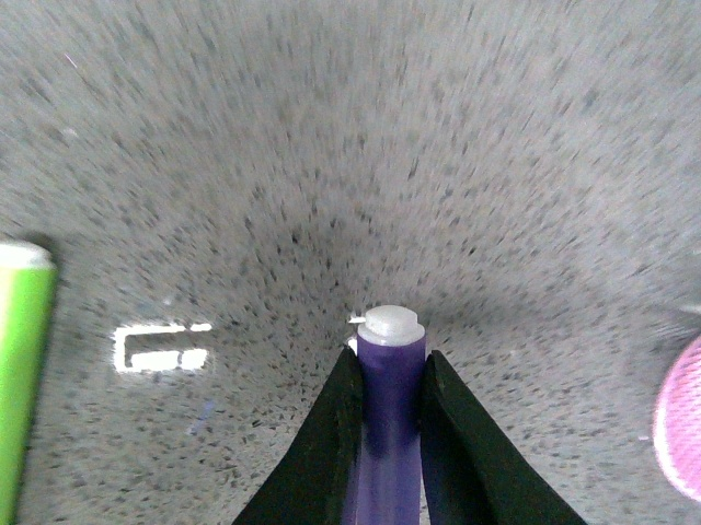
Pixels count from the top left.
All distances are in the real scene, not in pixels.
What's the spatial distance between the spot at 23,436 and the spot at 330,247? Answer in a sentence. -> My estimate is 0.106 m.
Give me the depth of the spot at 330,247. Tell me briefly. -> 0.145 m or so.
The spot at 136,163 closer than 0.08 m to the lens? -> No
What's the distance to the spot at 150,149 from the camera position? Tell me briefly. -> Depth: 0.133 m.
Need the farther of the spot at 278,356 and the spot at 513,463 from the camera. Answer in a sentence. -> That's the spot at 278,356.
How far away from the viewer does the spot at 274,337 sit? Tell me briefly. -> About 0.142 m.
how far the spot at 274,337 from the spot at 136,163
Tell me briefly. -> roughly 0.069 m
